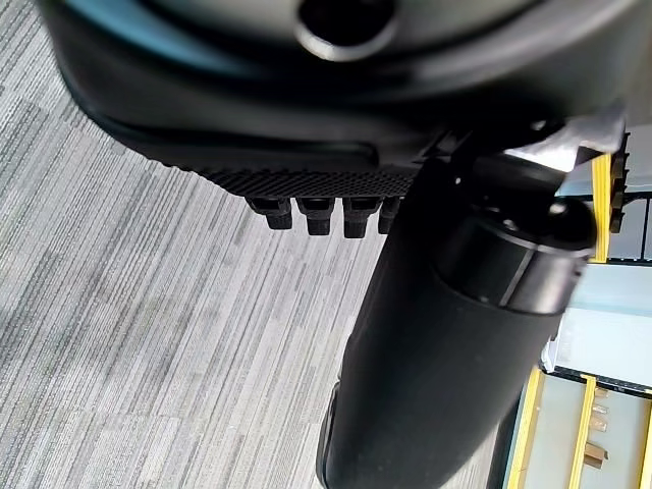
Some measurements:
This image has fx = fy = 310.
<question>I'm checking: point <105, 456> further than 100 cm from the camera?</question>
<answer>nope</answer>
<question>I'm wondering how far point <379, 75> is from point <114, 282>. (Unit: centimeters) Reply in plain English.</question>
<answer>Measured point to point, point <114, 282> and point <379, 75> are 61.6 cm apart.</answer>
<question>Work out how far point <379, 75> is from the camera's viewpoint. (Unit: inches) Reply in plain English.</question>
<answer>The distance from the camera to point <379, 75> is 2.0 in.</answer>
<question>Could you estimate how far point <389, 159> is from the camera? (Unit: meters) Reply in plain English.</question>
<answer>The distance between the lens and point <389, 159> is 0.065 m.</answer>
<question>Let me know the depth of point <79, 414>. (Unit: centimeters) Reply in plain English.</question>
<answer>Point <79, 414> lies at roughly 51.3 cm from the camera.</answer>
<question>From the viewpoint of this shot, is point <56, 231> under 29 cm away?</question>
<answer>nope</answer>
